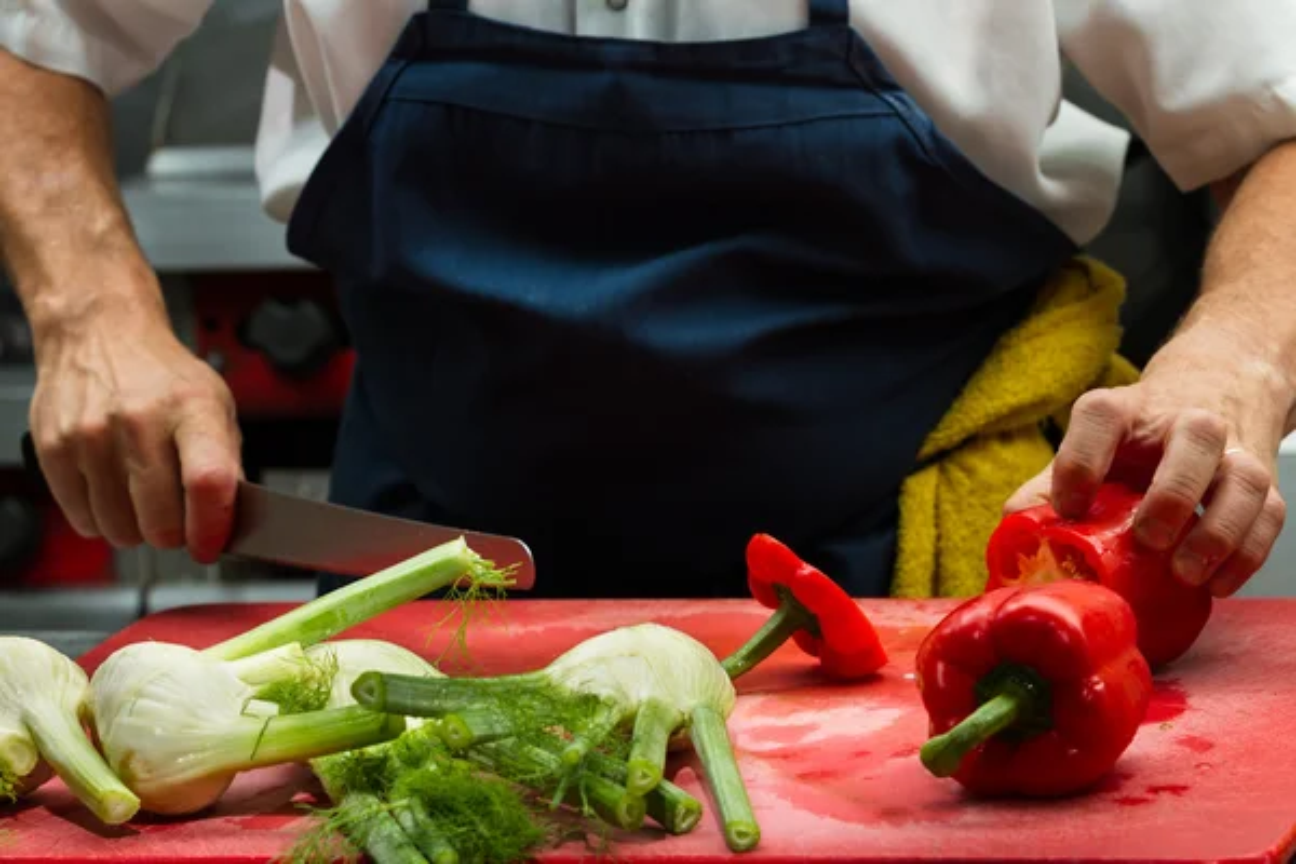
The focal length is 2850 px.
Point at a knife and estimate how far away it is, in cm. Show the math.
Pixel: (338, 532)
Edge pixels: (27, 467), (532, 567)
Span in pixels = √((532 − 27)² + (567 − 467)²) = 515 px
True span ≈ 24.8 cm
Depth = focal length × true span / span in pixels = 2850 × 24.8 / 515 = 137.2 cm
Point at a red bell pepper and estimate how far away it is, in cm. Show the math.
Pixel: (1033, 690)
Edge pixels: (921, 752), (1135, 636)
Span in pixels = √((1135 − 921)² + (752 − 636)²) = 243 px
True span ≈ 9.5 cm
Depth = focal length × true span / span in pixels = 2850 × 9.5 / 243 = 111.4 cm
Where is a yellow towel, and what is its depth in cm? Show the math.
Pixel: (1005, 430)
Edge pixels: (901, 595), (1109, 271)
Span in pixels = √((1109 − 901)² + (595 − 271)²) = 385 px
True span ≈ 19.8 cm
Depth = focal length × true span / span in pixels = 2850 × 19.8 / 385 = 146.6 cm
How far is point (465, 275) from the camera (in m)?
1.421
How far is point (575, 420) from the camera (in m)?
1.418
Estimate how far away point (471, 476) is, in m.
1.458
